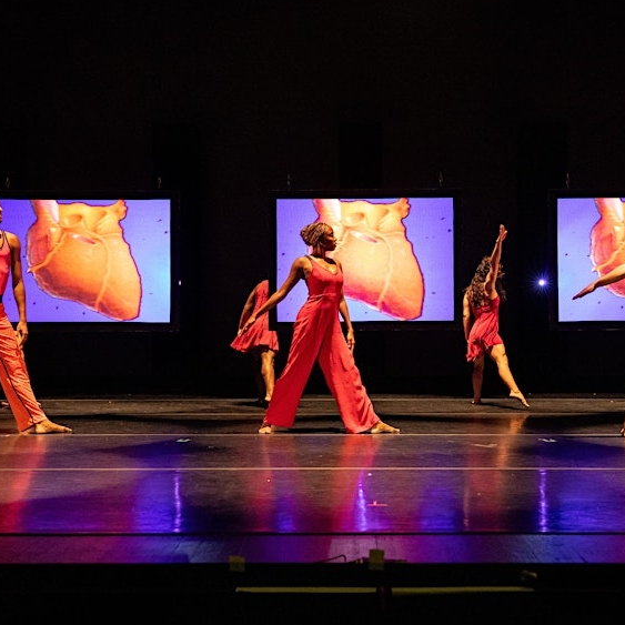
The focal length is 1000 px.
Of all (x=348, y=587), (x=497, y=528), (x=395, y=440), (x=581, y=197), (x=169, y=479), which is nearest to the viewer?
(x=348, y=587)

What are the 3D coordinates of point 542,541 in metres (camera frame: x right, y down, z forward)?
(0.90, 0.89, 3.91)

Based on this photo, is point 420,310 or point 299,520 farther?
point 420,310

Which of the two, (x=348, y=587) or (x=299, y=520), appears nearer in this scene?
(x=348, y=587)

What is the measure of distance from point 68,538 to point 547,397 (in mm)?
8605

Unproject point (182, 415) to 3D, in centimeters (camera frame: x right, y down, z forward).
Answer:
(-124, 99, 960)

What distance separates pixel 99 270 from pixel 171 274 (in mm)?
895

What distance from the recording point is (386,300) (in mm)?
12131

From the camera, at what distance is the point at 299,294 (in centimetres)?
1206

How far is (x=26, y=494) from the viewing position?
5072 millimetres

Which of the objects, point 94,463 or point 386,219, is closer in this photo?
point 94,463

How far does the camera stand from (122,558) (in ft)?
11.8

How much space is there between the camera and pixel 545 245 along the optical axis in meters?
13.1

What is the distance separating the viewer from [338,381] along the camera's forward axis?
25.3 feet

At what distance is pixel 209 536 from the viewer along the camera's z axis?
4003 millimetres

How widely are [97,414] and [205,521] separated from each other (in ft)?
18.3

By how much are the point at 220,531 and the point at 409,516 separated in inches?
34.3

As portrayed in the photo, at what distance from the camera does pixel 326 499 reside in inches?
194

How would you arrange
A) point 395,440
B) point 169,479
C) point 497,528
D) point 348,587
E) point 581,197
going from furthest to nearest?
point 581,197
point 395,440
point 169,479
point 497,528
point 348,587

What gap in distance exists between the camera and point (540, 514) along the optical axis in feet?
14.8

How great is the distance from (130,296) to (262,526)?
8263mm

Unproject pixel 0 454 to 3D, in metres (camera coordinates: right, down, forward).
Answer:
(-2.06, 0.94, 6.64)

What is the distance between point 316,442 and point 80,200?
6.02m
